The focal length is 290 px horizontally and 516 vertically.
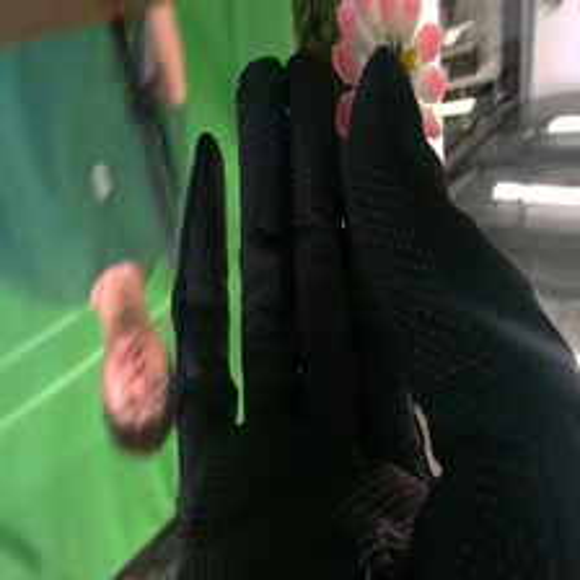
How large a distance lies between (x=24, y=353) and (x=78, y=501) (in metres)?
0.392

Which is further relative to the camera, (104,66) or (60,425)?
(60,425)

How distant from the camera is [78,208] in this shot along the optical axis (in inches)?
25.68

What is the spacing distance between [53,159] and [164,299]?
0.678m

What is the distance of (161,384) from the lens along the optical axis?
71.5 centimetres

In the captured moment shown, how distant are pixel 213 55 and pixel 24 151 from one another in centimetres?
75.9

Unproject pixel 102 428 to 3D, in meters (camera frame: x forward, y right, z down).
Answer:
(1.189, -0.780, 0.324)

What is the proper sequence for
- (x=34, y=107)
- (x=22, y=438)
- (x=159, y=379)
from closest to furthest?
(x=34, y=107), (x=159, y=379), (x=22, y=438)

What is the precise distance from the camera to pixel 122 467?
1.253m

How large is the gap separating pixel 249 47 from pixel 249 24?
5.2 cm

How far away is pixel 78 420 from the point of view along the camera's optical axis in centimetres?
113.9

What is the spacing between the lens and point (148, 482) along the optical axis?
1326 mm

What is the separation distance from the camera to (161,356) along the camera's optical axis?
0.725 m

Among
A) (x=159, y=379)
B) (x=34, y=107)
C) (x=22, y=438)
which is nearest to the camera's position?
(x=34, y=107)

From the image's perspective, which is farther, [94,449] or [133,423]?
[94,449]

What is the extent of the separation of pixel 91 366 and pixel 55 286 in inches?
22.22

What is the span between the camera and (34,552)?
43.12 inches

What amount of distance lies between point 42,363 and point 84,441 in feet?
0.753

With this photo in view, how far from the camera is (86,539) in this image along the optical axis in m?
1.199

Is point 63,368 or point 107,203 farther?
point 63,368

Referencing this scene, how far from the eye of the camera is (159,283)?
123.7 centimetres

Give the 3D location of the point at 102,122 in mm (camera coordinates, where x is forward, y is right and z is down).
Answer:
(651, -428, -209)

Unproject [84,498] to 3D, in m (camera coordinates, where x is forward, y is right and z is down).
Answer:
(1.179, -0.848, 0.481)
